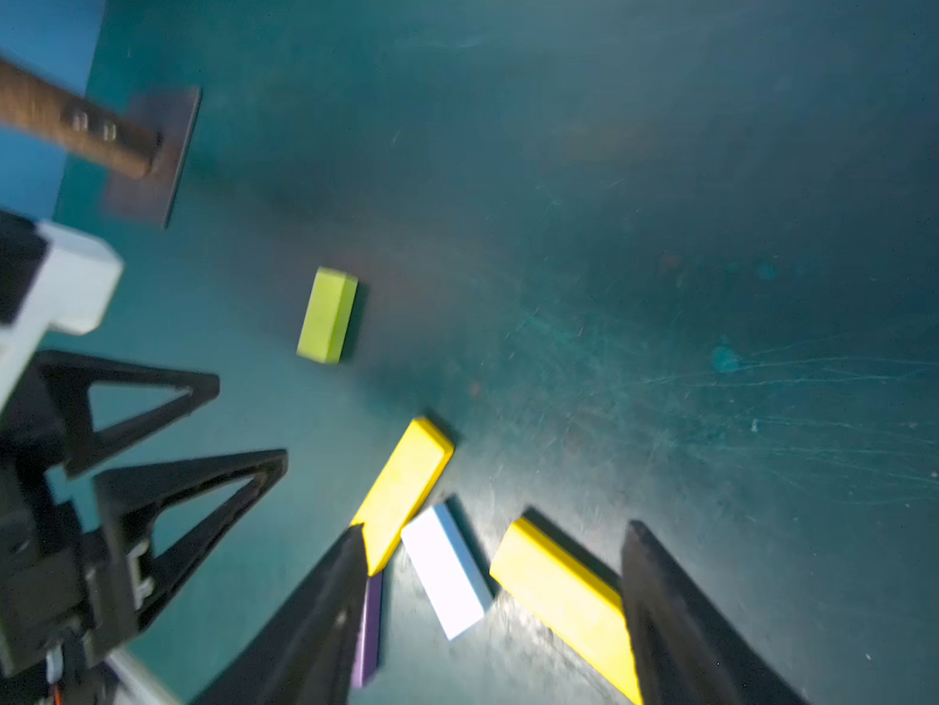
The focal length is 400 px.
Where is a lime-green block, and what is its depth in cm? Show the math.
Location: (332, 292)
Endpoints: (306, 311), (348, 321)
Span in pixels = √((348 − 306)² + (321 − 311)²) = 43 px
Real span ≈ 3.3 cm
Depth = focal length × real span / span in pixels = 400 × 3.3 / 43 = 30.7 cm
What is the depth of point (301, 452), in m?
0.310
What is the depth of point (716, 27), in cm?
22.8
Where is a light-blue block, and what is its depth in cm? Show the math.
Location: (447, 571)
Endpoints: (421, 582), (473, 558)
Span in pixels = √((473 − 421)² + (582 − 558)²) = 57 px
Real span ≈ 3.6 cm
Depth = focal length × real span / span in pixels = 400 × 3.6 / 57 = 25.3 cm
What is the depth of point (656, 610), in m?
0.078
